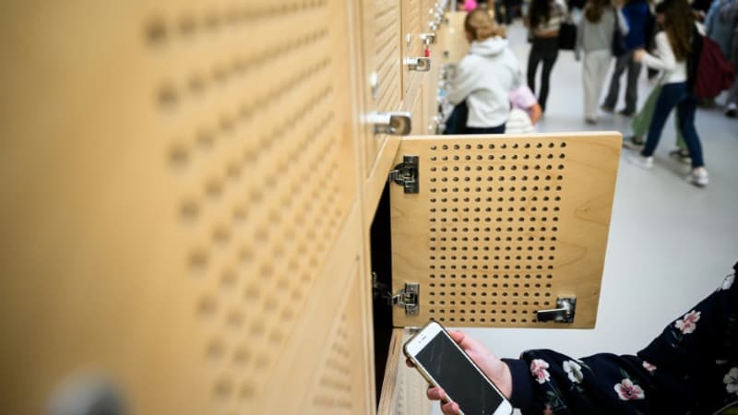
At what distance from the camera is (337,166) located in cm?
54

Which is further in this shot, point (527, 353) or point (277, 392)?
point (527, 353)

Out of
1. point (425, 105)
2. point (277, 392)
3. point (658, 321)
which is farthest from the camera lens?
point (658, 321)

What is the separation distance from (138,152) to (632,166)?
195 inches

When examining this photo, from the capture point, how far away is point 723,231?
342 cm

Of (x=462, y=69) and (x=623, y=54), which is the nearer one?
(x=462, y=69)

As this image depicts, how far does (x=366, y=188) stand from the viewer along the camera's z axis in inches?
27.0

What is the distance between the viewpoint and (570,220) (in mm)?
1130

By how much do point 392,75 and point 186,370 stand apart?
2.46 feet

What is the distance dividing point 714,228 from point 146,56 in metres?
4.10

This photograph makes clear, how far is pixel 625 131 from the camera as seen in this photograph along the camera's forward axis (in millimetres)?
5469

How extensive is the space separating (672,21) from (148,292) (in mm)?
4510

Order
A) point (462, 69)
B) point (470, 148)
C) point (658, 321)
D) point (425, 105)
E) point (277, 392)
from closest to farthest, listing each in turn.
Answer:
point (277, 392) → point (470, 148) → point (425, 105) → point (658, 321) → point (462, 69)

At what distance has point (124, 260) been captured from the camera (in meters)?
0.20

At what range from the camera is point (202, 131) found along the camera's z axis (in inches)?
10.0

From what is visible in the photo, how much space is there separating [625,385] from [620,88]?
6425 millimetres

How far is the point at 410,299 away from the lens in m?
1.22

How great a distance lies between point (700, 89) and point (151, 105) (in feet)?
15.2

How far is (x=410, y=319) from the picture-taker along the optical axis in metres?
1.25

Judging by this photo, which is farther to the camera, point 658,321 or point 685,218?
point 685,218

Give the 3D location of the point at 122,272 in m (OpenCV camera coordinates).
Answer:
(-0.10, 0.03, 0.20)

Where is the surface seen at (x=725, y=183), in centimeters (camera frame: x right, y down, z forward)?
(291, -19, 410)

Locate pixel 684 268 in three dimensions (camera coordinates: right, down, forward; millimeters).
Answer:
(1905, 371, 3037)
